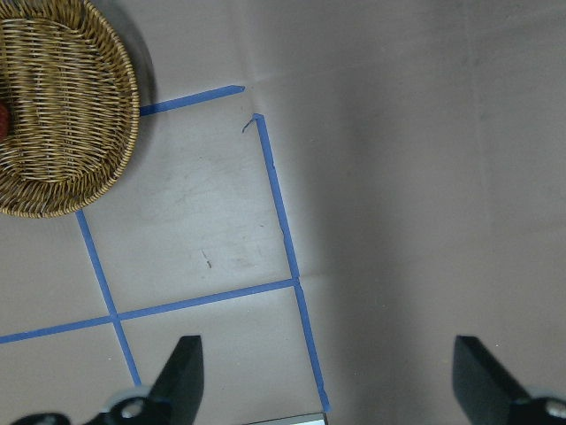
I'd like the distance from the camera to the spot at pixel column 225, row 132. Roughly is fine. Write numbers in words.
Forty-seven centimetres.
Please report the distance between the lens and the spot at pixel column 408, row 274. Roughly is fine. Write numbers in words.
Fifty-one centimetres.
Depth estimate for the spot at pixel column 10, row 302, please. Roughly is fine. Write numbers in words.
Fifty-three centimetres.
